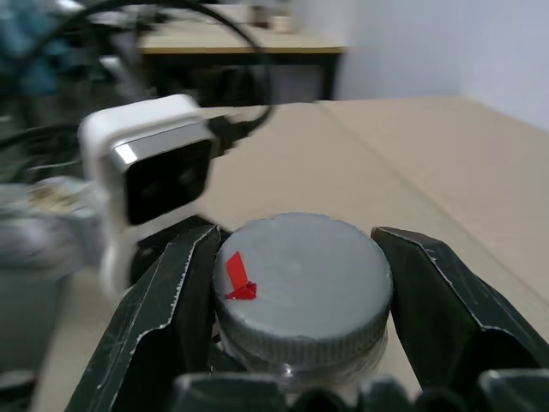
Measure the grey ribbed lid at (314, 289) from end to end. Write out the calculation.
Actual size: about 4.2 cm
Endpoints: (214, 289), (391, 289)
Size in the image = 391 - 214 = 177 px
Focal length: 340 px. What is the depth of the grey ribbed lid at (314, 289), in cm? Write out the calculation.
Depth = focal length * actual size / size in the image = 340 * 4.2 / 177 = 8.1 cm
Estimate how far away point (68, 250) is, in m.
0.201
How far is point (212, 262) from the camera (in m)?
0.089
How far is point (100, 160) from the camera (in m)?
0.121
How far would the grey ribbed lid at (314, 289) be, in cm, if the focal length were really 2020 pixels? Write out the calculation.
Depth = focal length * actual size / size in the image = 2020 * 4.2 / 177 = 47.9 cm
